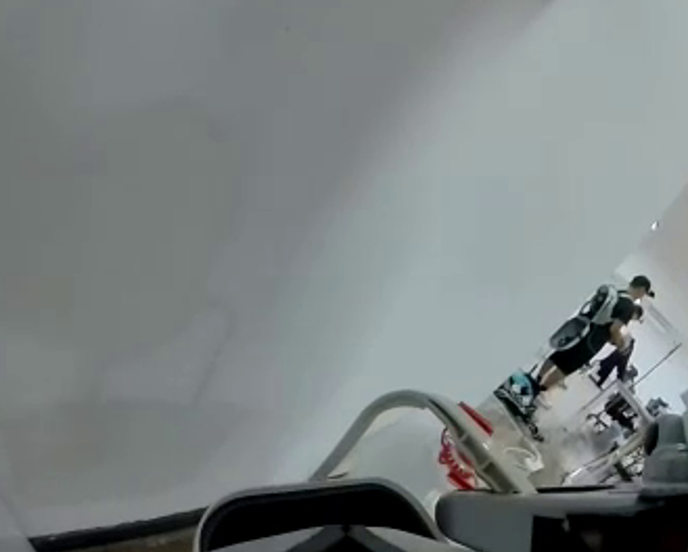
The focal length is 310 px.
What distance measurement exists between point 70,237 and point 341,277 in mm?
223

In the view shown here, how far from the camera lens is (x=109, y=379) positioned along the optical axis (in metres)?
0.240

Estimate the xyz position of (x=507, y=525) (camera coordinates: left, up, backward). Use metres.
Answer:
(-0.074, -0.104, -0.100)

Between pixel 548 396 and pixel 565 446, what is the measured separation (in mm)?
841

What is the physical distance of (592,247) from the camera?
1.947 ft

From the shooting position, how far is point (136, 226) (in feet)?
0.621

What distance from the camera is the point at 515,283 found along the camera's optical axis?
510 millimetres

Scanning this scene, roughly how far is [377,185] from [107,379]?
0.293 meters

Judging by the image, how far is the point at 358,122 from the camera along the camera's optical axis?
227 mm

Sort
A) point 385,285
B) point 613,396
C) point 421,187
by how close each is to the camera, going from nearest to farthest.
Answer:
1. point 421,187
2. point 385,285
3. point 613,396

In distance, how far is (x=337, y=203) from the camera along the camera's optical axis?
260mm

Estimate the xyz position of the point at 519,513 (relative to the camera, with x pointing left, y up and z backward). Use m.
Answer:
(-0.077, -0.095, -0.098)

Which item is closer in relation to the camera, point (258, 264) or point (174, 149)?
point (174, 149)

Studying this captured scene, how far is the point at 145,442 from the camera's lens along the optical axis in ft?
1.014

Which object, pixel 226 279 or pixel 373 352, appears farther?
pixel 373 352

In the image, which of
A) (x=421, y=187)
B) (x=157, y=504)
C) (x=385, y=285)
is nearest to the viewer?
(x=421, y=187)

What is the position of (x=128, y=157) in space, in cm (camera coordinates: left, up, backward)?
(12.0, 7.4, -16.6)

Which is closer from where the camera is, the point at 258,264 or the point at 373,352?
the point at 258,264

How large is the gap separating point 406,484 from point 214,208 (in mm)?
535

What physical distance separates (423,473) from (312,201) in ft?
1.620

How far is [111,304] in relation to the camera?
0.678ft

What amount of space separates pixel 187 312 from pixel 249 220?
9.4 cm

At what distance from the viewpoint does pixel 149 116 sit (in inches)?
6.32
